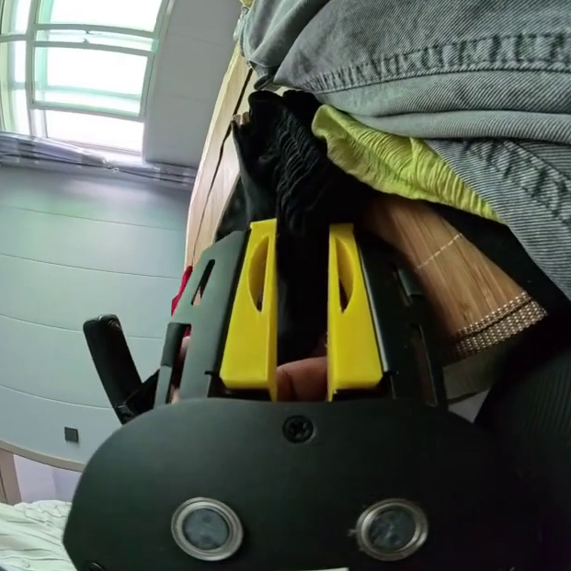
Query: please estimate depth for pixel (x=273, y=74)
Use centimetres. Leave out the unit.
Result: 16.8
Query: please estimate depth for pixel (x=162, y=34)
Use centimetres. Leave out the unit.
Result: 124.8
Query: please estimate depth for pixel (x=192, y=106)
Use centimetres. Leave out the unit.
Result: 186.6
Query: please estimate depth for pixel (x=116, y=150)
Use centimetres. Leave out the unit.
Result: 223.0
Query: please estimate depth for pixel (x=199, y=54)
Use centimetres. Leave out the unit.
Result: 145.5
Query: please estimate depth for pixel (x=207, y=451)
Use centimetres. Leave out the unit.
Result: 4.9
